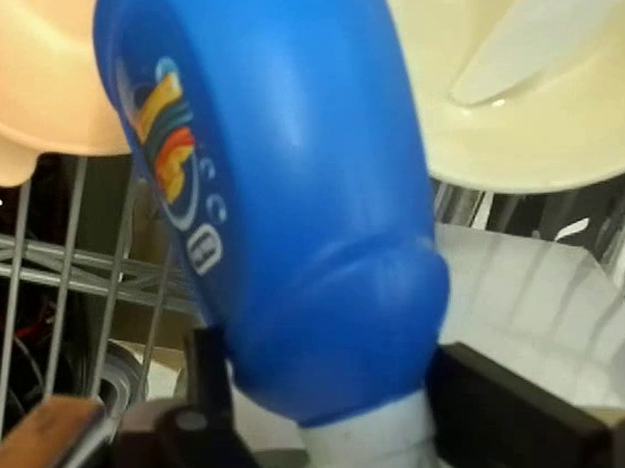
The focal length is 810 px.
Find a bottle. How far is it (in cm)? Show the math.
Pixel: (251, 64)
Edges: (182, 262), (424, 157)
Apparent size = √((424 − 182)² + (262 − 157)²) = 264 px
Real size ≈ 5.0 cm
Distance = focal length × real size / apparent size = 810 × 5.0 / 264 = 15.3 cm
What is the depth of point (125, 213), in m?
0.316
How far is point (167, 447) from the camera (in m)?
0.118
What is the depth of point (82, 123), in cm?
25.7
